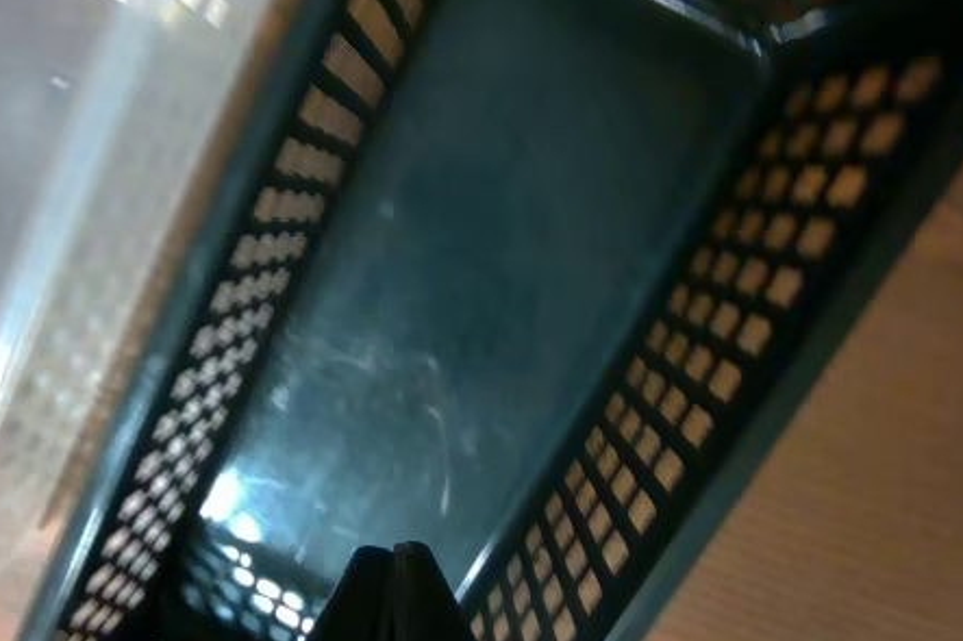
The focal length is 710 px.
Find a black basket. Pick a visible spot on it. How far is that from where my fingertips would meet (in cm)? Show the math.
Where the fingertips would meet: pixel (385, 598), depth ≈ 9.5 cm
Black basket: pixel (607, 155), depth ≈ 21.6 cm
Ahead = object depth − fingertip depth = 21.6 − 9.5 = 12.1 cm
Right of the fingertips ≈ 6.8 cm
Down from the fingertips ≈ -9.1 cm
Straight-line distance = √(ahead² + right² + down²) = √(12.1² + 6.8² + (-9.1)²) = 16.6 cm
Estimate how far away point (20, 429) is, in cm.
25.6
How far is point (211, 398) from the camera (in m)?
0.206
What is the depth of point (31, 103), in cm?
23.3
